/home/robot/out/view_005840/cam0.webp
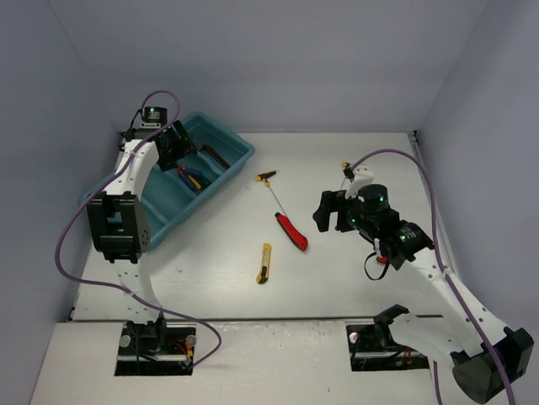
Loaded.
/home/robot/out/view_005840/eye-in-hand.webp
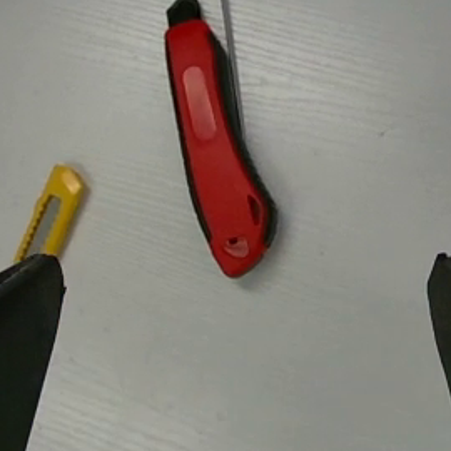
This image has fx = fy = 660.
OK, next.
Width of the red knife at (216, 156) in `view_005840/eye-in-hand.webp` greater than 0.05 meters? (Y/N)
N.
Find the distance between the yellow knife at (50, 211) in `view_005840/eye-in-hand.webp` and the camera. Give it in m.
0.373
